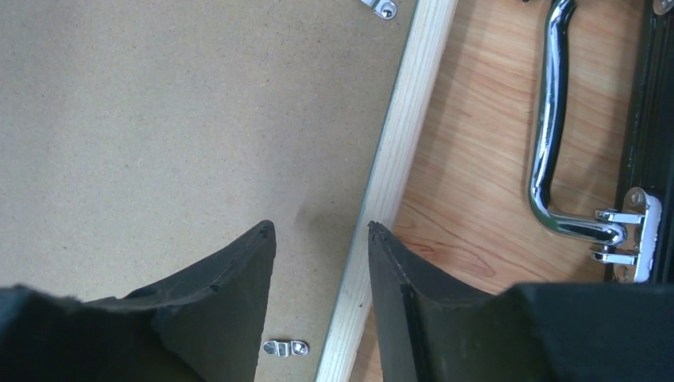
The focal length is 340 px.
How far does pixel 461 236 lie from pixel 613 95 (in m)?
0.088

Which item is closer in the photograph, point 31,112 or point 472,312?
point 472,312

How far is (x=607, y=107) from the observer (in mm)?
145

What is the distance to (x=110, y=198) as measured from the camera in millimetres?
190

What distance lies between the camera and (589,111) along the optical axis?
0.146 meters

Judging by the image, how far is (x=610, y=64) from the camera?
5.62 inches

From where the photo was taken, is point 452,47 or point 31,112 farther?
point 31,112

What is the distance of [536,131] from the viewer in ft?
0.480

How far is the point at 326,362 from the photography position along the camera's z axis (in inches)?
6.68

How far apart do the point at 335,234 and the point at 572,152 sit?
4.47 inches

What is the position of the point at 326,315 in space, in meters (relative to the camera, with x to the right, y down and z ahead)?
(-0.004, 0.065, 0.176)

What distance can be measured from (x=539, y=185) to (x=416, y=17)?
0.296 ft

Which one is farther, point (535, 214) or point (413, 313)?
point (535, 214)

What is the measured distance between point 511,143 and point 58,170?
24.4cm

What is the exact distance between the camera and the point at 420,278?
0.084 m

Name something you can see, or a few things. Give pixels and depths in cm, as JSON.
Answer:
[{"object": "case handle", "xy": [548, 119], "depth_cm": 14.2}]

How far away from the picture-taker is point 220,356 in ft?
0.258

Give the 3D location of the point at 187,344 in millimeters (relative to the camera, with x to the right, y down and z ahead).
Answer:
(-26, 28, 62)
